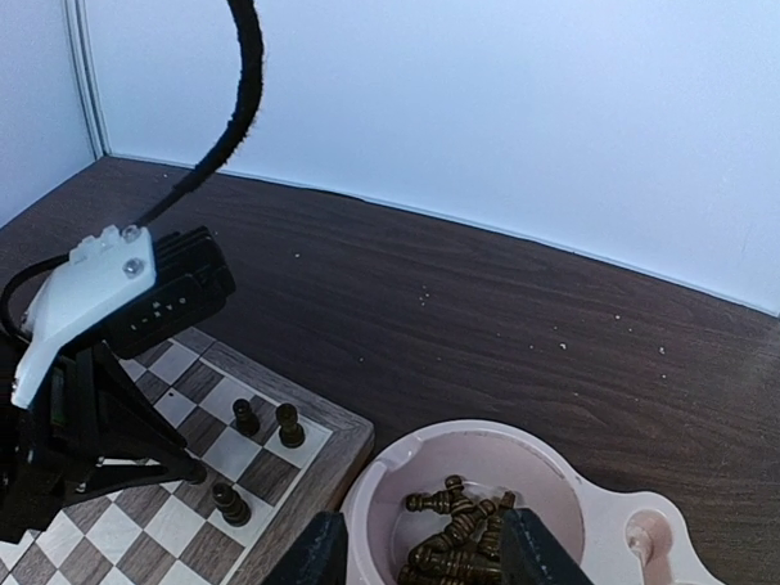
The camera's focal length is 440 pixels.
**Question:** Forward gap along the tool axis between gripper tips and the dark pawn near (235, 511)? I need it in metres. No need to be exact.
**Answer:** 0.08 metres

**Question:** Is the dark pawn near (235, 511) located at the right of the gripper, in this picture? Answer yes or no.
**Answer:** no

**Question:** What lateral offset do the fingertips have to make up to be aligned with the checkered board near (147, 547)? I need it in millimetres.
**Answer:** left 160 millimetres

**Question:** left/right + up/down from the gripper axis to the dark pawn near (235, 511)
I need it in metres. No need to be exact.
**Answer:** left 0.10 metres / down 0.10 metres

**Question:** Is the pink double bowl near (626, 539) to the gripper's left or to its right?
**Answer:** right

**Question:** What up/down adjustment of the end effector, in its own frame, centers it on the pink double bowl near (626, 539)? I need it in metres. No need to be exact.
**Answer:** down 0.12 metres

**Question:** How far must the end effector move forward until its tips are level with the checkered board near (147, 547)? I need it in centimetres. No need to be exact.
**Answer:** 5 centimetres

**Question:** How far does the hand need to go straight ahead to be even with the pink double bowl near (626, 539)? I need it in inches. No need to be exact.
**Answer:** 3 inches

